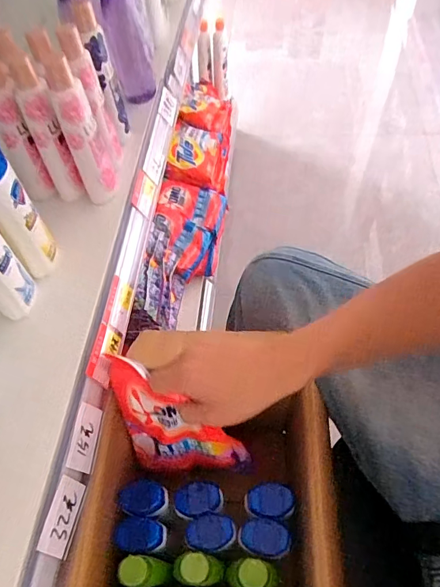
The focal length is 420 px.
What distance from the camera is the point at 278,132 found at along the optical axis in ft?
5.452

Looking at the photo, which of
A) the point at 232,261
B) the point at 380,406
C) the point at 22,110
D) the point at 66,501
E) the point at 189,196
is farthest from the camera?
the point at 232,261

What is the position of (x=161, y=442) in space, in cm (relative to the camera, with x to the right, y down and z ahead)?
(-7.2, 18.4, 48.6)

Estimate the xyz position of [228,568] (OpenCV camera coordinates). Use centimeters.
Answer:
(1.0, 30.7, 42.3)

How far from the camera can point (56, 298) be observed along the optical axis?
52.9 centimetres

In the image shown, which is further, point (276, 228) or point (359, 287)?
point (276, 228)

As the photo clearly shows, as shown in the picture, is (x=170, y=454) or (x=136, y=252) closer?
(x=170, y=454)

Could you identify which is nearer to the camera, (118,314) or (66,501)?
(66,501)

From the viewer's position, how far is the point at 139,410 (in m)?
0.449

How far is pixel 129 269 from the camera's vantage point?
21.67 inches

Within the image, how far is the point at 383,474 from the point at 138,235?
436mm

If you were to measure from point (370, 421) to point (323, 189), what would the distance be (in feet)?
3.843

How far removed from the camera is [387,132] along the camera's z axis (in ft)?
5.292

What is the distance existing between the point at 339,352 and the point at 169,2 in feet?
2.583

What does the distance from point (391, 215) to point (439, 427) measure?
1183 millimetres

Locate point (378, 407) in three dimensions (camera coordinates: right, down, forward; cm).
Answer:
(18.4, 13.4, 47.6)

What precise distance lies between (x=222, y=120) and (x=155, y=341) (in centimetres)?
95.9

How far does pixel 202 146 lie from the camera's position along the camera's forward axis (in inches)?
49.39

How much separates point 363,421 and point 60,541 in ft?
1.155

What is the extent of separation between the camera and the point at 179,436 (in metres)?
0.476

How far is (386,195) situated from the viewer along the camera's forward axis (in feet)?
4.960

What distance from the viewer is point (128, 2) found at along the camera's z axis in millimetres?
666

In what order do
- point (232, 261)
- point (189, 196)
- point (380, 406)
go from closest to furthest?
point (380, 406), point (189, 196), point (232, 261)
